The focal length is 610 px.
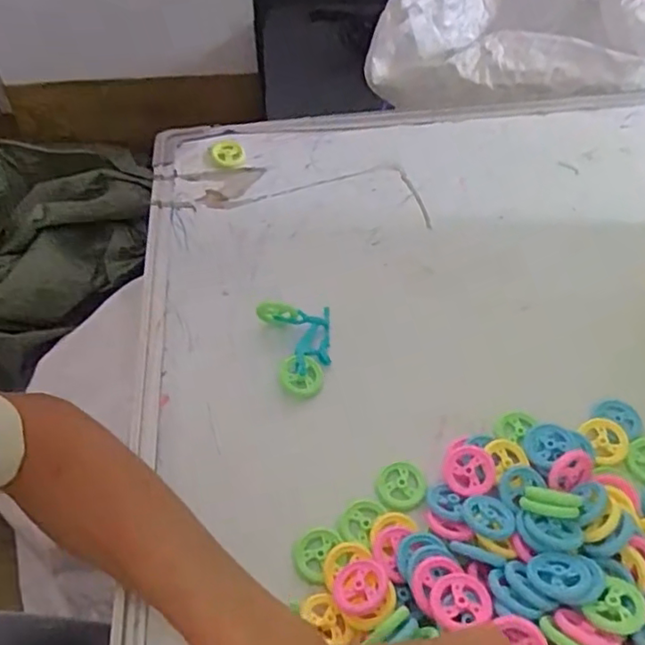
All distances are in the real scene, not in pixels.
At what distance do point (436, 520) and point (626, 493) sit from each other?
0.370 ft

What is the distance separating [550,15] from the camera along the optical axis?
842mm

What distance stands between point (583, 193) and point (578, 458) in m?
0.27

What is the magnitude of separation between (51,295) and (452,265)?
25.34 inches

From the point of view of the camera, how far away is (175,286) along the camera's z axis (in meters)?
0.47

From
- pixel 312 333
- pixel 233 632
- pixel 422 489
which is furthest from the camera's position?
pixel 312 333

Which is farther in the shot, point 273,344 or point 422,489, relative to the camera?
point 273,344

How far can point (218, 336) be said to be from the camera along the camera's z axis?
0.44 m

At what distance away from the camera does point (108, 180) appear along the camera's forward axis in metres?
0.99

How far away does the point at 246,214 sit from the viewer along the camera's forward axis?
52.6 cm

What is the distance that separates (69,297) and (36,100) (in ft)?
1.87

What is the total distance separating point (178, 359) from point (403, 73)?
0.47 metres

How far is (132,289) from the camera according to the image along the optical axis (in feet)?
2.67

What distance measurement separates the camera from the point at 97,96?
47.86 inches

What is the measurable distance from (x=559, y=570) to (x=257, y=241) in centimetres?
32.1

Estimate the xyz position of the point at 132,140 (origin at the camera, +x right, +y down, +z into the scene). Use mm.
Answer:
(-404, -387, 1301)

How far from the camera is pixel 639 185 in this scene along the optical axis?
0.53m

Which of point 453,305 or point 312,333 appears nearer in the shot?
point 312,333

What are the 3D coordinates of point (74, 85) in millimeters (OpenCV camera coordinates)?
(-494, -471, 1220)

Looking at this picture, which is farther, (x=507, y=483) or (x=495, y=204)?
(x=495, y=204)

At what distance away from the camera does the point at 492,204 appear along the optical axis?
0.53m

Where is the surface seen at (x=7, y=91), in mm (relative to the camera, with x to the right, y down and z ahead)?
(-638, -468, 1241)

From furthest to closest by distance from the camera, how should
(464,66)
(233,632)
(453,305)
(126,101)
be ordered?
(126,101), (464,66), (453,305), (233,632)
